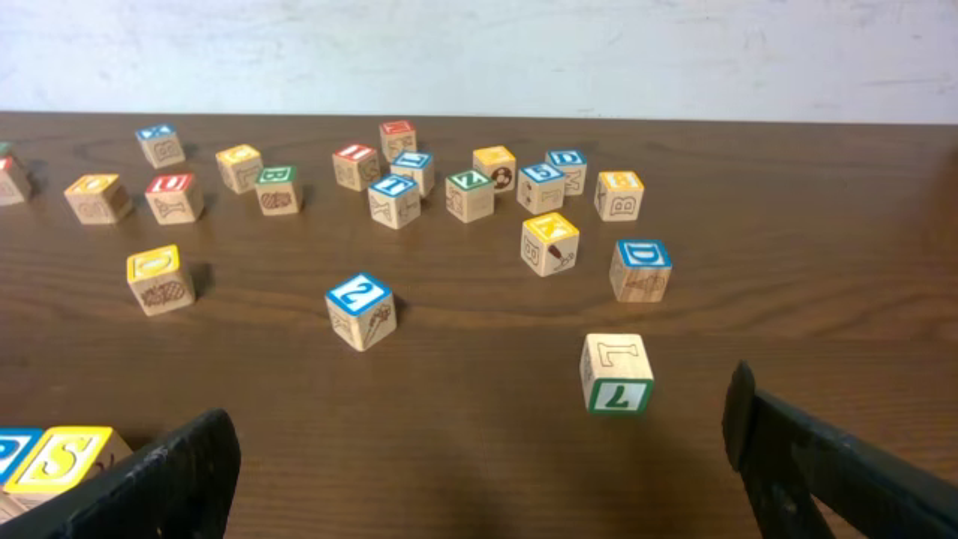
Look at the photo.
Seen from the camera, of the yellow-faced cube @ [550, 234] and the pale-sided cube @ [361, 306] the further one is the yellow-faced cube.
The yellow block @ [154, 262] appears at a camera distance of 12 inches.
